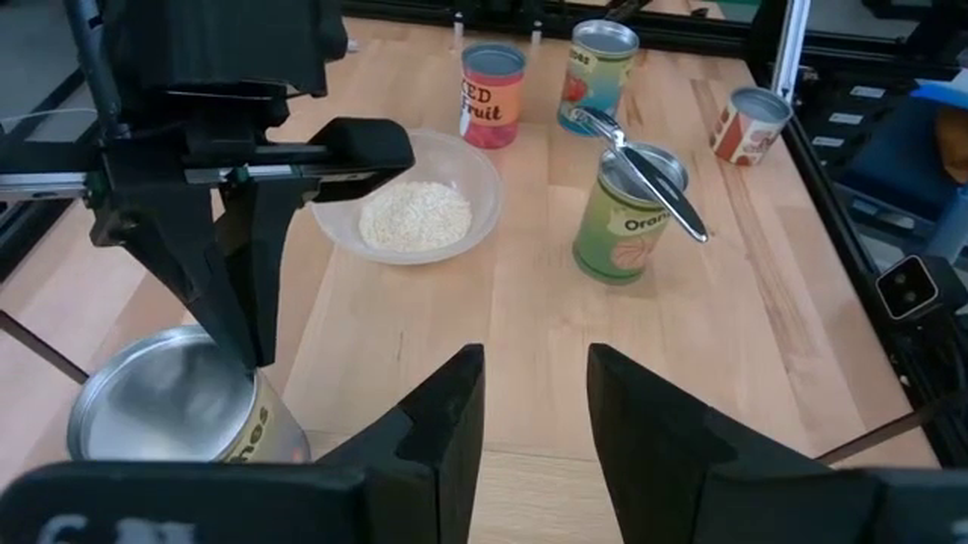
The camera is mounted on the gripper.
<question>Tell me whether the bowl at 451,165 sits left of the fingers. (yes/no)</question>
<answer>yes</answer>
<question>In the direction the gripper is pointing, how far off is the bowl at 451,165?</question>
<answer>36.8 cm</answer>
